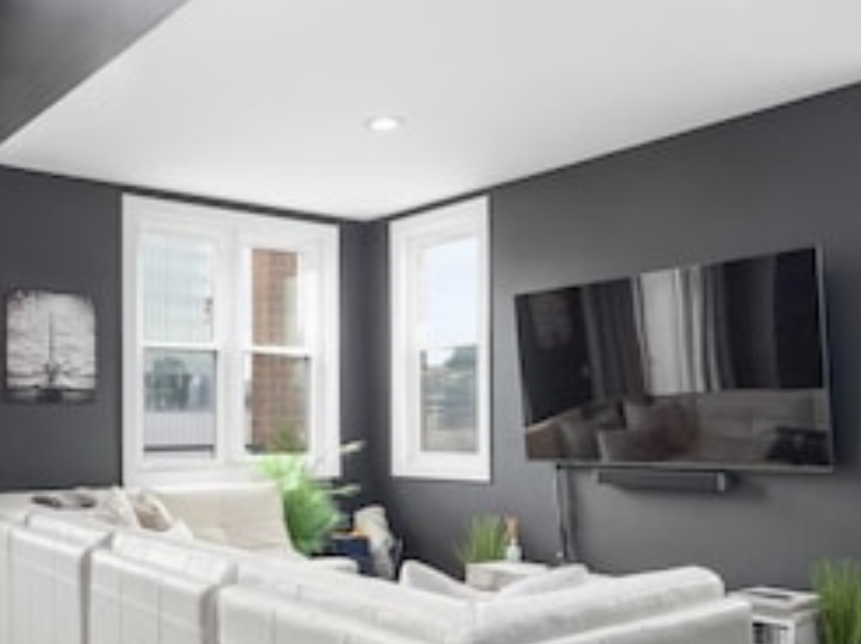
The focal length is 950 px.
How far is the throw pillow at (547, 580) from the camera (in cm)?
212.3
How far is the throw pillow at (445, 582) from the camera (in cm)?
227.3
